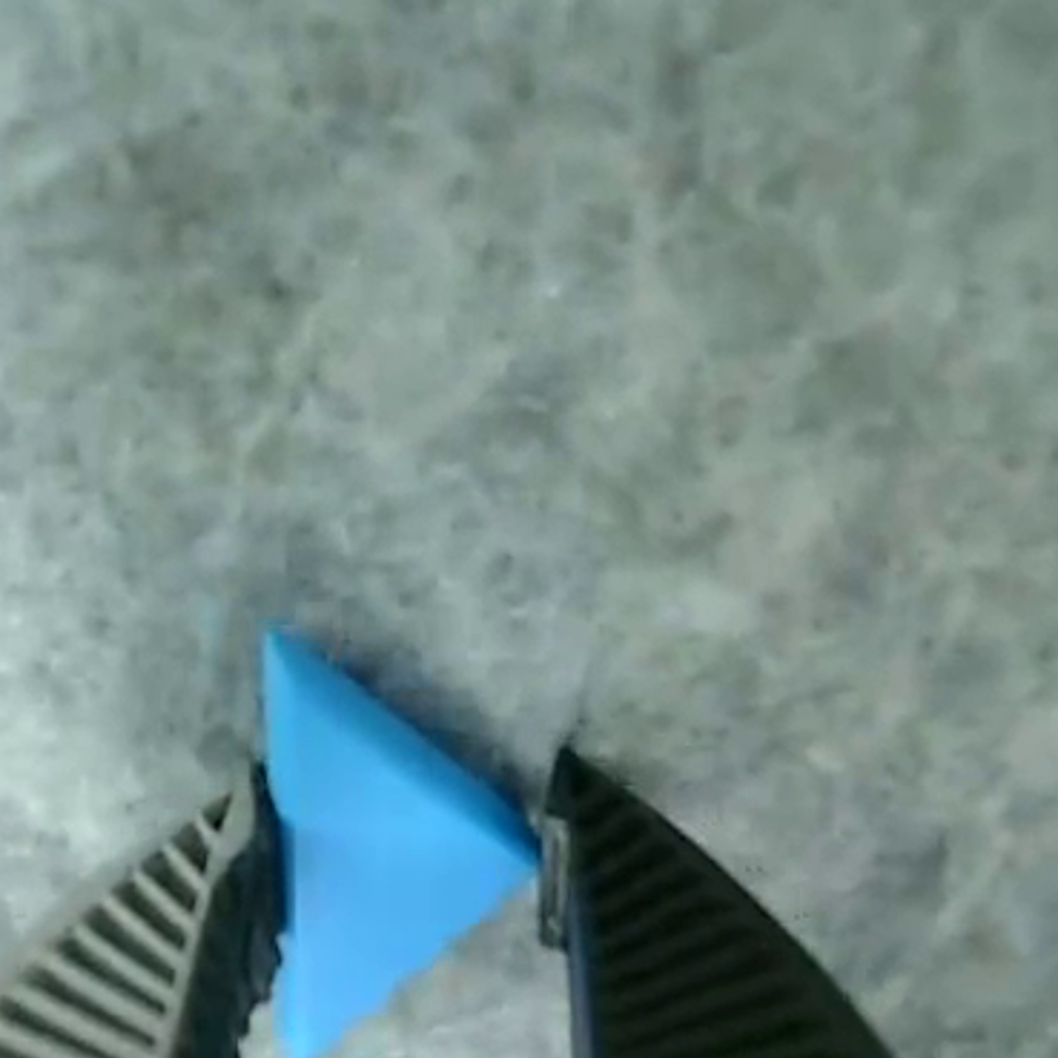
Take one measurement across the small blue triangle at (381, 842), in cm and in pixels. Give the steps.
True span ≈ 2.2 cm
Edge pixels: (285, 847), (537, 835)
Span in pixels = √((537 − 285)² + (847 − 835)²) = 252 px
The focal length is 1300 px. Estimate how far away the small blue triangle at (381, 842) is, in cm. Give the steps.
Depth = focal length × true span / span in pixels = 1300 × 2.2 / 252 = 11.3 cm
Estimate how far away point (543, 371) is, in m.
0.096
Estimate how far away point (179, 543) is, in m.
0.101
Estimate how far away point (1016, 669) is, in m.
0.116
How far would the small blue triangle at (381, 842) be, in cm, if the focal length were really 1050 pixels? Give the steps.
Depth = focal length × true span / span in pixels = 1050 × 2.2 / 252 = 9.2 cm
